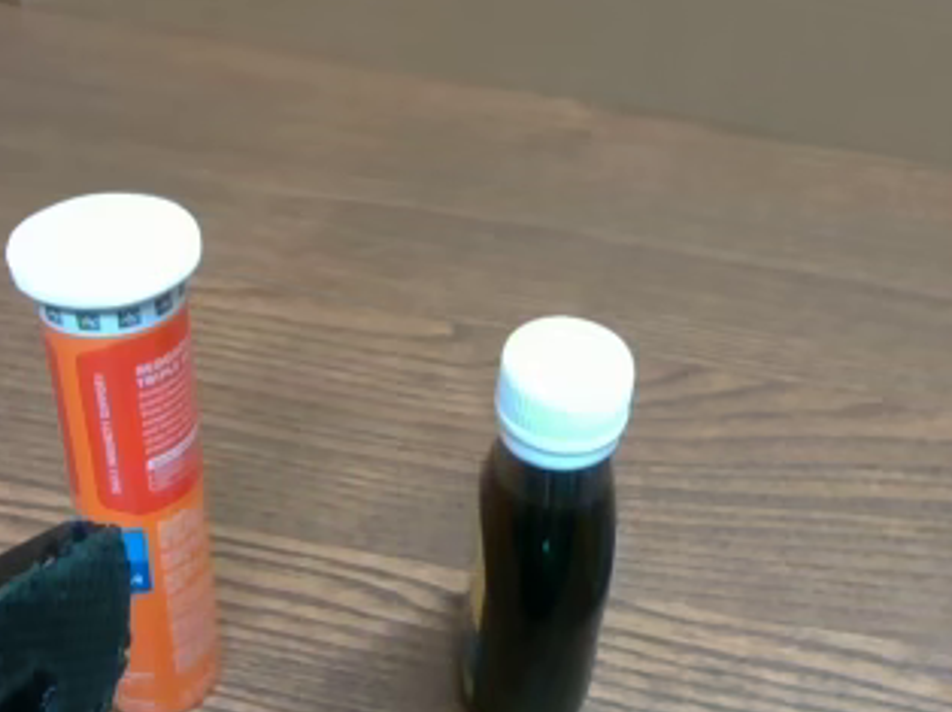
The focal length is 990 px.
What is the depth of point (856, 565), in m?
0.32
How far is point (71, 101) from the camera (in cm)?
53.1
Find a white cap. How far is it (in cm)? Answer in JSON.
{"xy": [568, 356], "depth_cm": 21.4}
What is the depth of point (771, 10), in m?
0.57
